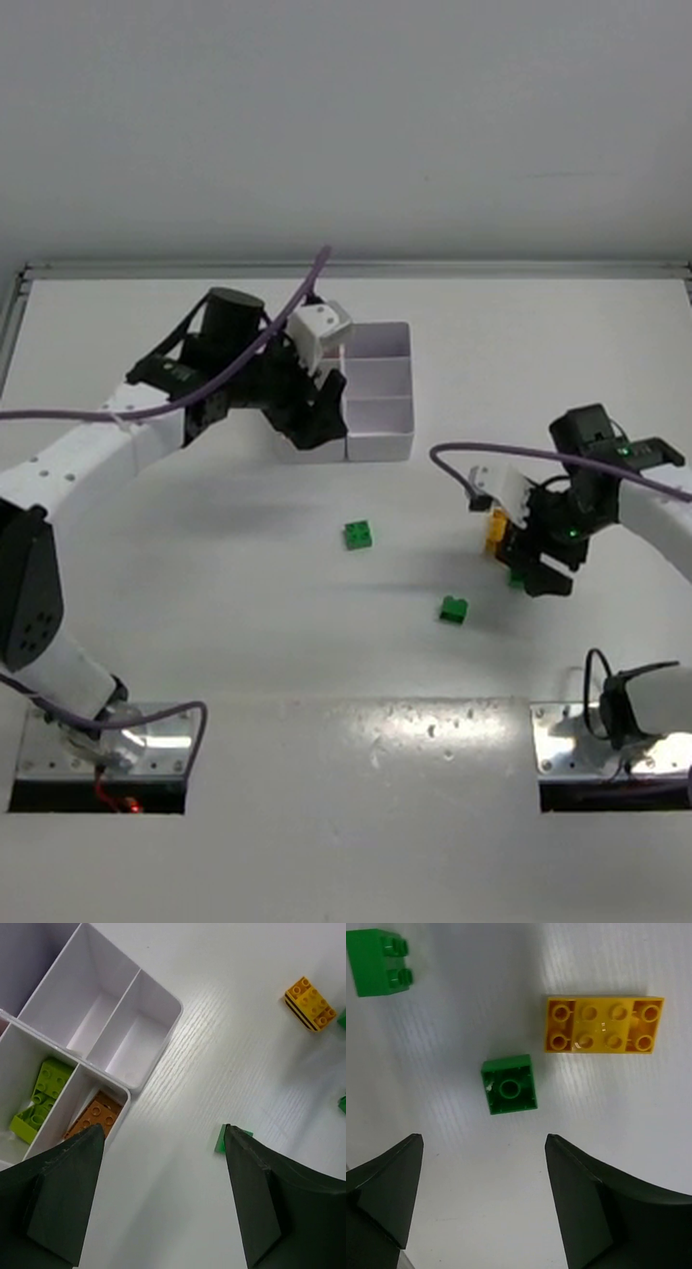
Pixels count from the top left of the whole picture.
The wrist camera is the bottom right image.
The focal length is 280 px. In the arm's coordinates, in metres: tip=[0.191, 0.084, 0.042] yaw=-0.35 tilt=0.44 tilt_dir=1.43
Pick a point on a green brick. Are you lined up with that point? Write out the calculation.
Green brick: pixel (509, 1084)
Spot straight below the gripper: (489, 1108)
Offset right in the image ≈ 0.013 m
Offset up in the image ≈ 0.015 m
Image right, in the arm's axes = (cos(yaw), sin(yaw)) = (cos(-0.35), sin(-0.35)) = (0.939, -0.343)
Image up, in the arm's axes = (-sin(yaw), cos(yaw)) = (0.343, 0.939)
Move = offset right × image right + offset up × image up = 0.013 × (0.939, -0.343) + 0.015 × (0.343, 0.939) = (0.017, 0.010) m
Goal = tip + move = (0.191, 0.084) + (0.017, 0.010) = (0.208, 0.094) m
Distance to move = √(0.017² + 0.010²) = 0.01972 m
Lined up (within 0.02 m)? 0.01972 < 0.02, so yes
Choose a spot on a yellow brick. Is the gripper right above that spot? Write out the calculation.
Yellow brick: pixel (604, 1024)
Spot straight below the gripper: (489, 1108)
Offset right in the image ≈ 0.064 m
Offset up in the image ≈ 0.054 m
Image right, in the arm's axes = (cos(yaw), sin(yaw)) = (cos(-0.35), sin(-0.35)) = (0.939, -0.343)
Image up, in the arm's axes = (-sin(yaw), cos(yaw)) = (0.343, 0.939)
Move = offset right × image right + offset up × image up = 0.064 × (0.939, -0.343) + 0.054 × (0.343, 0.939) = (0.079, 0.029) m
Goal = tip + move = (0.191, 0.084) + (0.079, 0.029) = (0.270, 0.113) m
Distance to move = √(0.079² + 0.029²) = 0.084 m
Lined up (within 0.02 m)? 0.084 ≥ 0.02, so no
